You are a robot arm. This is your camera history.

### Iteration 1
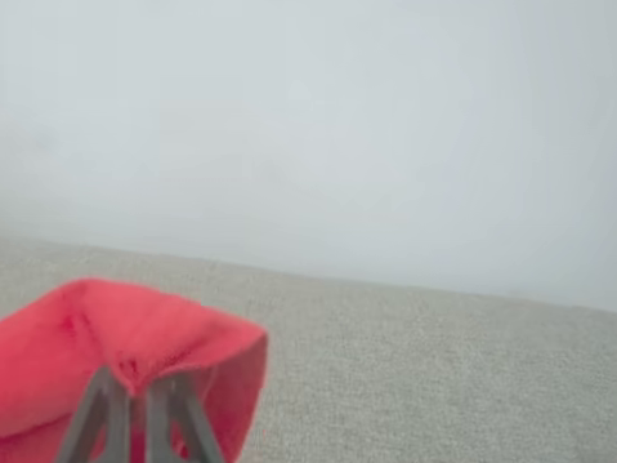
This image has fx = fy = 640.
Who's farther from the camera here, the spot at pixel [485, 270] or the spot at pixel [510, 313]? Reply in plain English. Between the spot at pixel [485, 270] and the spot at pixel [510, 313], the more distant from the lens is the spot at pixel [485, 270].

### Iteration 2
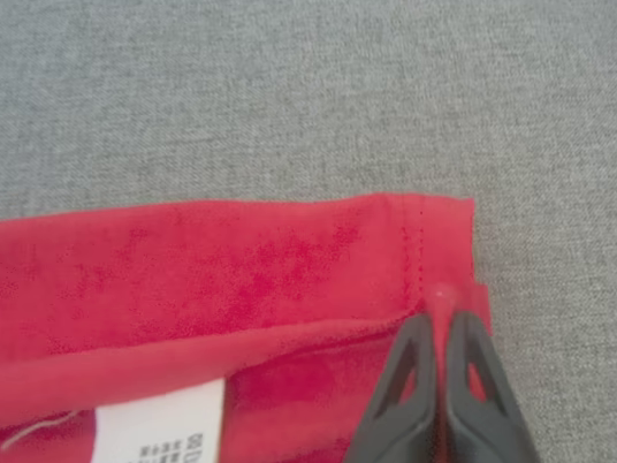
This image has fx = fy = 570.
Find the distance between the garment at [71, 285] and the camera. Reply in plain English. The camera sees the garment at [71, 285] at a depth of 14.5 cm.
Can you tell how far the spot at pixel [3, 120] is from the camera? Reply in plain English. Relative to the camera, the spot at pixel [3, 120] sits at a depth of 19.5 cm.
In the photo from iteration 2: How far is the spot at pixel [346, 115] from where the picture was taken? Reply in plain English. Seen from the camera, the spot at pixel [346, 115] lies at a depth of 17.4 cm.
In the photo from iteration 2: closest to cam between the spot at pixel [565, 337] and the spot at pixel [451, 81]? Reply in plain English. Of the spot at pixel [565, 337] and the spot at pixel [451, 81], nearest the camera position is the spot at pixel [565, 337].

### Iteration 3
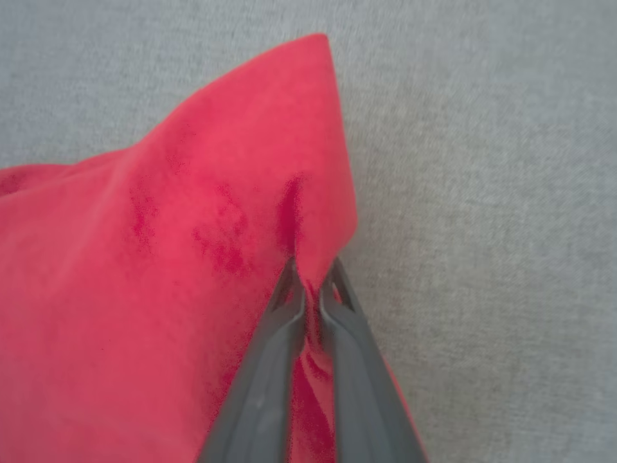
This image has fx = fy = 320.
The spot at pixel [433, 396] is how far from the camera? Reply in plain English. Measured from the camera, the spot at pixel [433, 396] is 12.3 cm away.
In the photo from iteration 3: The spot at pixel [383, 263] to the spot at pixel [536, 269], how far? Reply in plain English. A string stretched from the spot at pixel [383, 263] to the spot at pixel [536, 269] would measure 6.3 cm.
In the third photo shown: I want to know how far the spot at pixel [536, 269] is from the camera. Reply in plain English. The range from the camera to the spot at pixel [536, 269] is 12.3 cm.

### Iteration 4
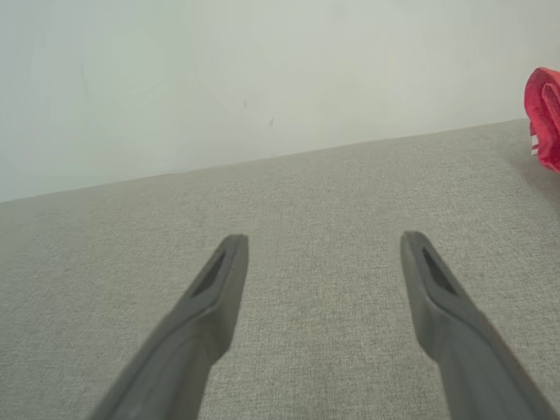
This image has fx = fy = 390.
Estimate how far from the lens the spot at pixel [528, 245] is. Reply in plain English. In this image, the depth of the spot at pixel [528, 245] is roughly 22.8 cm.
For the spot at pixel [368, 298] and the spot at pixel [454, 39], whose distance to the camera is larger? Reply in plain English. As for the spot at pixel [368, 298] and the spot at pixel [454, 39], the farther away is the spot at pixel [454, 39].
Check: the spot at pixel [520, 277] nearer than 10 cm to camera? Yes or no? no
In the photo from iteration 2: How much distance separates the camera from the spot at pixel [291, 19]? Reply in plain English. The estimated depth of the spot at pixel [291, 19] from the camera is 19.7 cm.
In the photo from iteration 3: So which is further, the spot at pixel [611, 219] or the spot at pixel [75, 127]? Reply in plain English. Between the spot at pixel [611, 219] and the spot at pixel [75, 127], the object deeper in the scene is the spot at pixel [75, 127].
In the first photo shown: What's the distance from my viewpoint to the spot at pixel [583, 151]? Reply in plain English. Looking through the camera, the spot at pixel [583, 151] is about 52.6 cm away.
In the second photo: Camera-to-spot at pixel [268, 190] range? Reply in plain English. The z-distance from the camera to the spot at pixel [268, 190] is 16.7 cm.
